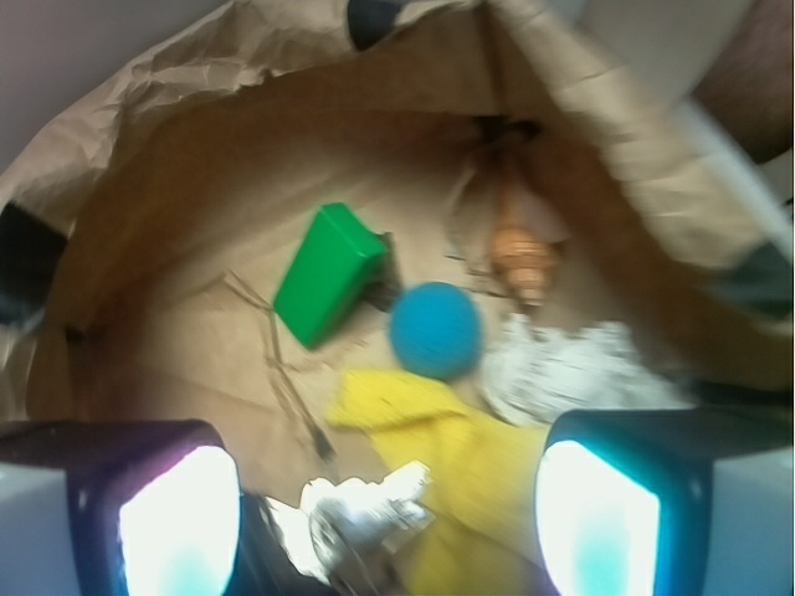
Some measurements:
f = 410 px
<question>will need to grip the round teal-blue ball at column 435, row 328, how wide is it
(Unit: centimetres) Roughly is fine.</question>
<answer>approximately 4 centimetres</answer>
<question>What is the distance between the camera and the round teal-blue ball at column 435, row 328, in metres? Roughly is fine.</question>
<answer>approximately 0.17 metres</answer>
